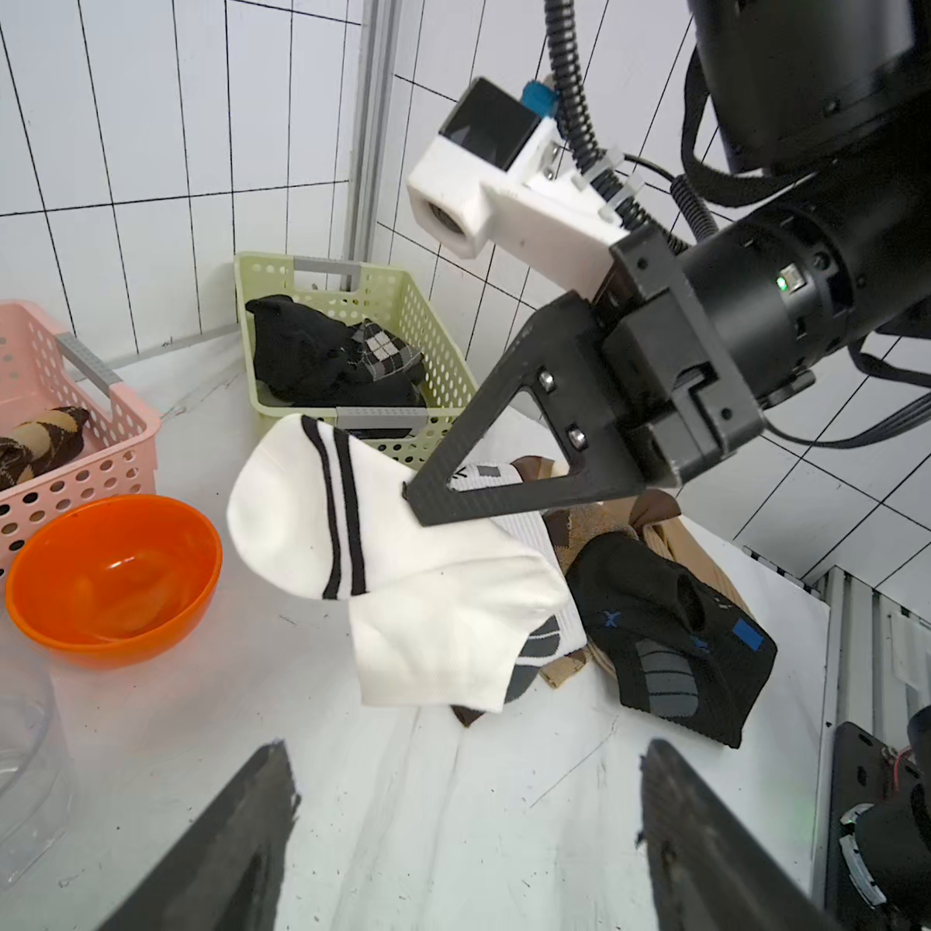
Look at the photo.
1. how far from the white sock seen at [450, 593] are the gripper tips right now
0.100 metres
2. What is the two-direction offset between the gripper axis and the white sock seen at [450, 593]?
0.001 metres to the right and 0.040 metres down
